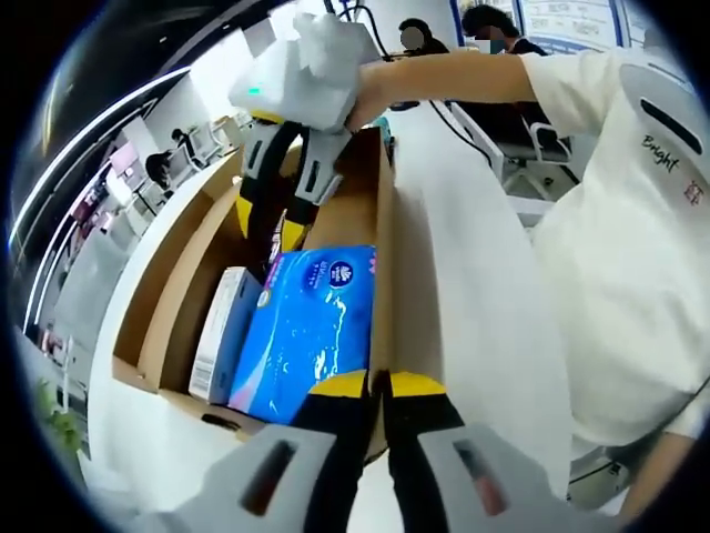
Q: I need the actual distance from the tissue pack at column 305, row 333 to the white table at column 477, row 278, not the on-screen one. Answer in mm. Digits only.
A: 157
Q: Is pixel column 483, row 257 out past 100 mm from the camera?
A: yep
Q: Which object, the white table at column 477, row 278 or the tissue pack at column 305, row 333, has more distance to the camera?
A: white table
